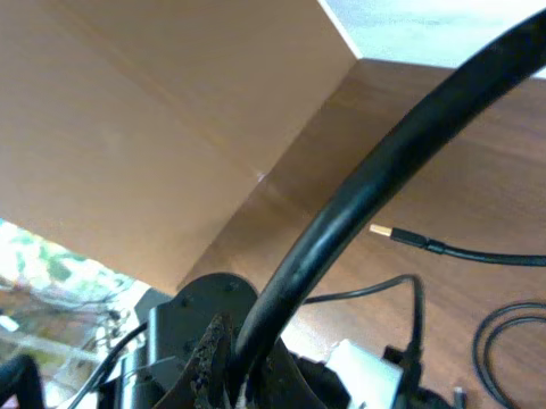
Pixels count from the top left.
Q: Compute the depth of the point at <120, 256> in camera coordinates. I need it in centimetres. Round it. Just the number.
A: 87
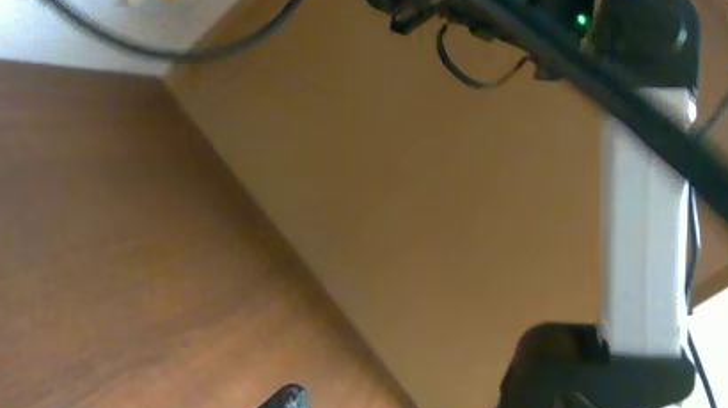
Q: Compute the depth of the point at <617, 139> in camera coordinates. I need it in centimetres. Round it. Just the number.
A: 37
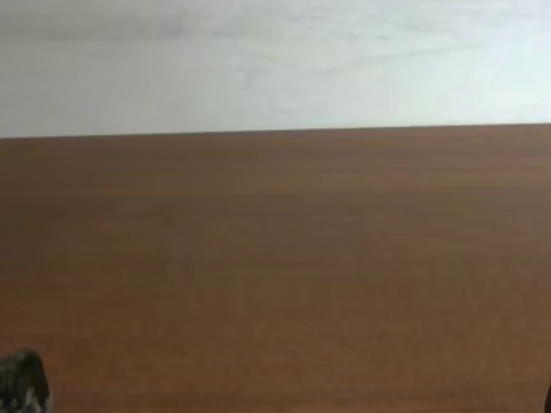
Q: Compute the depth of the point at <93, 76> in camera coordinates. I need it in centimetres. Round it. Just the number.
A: 62
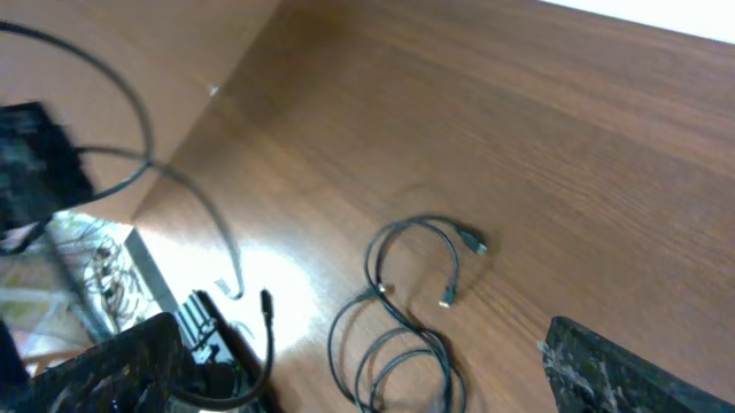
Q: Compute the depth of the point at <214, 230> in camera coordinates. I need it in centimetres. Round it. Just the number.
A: 77
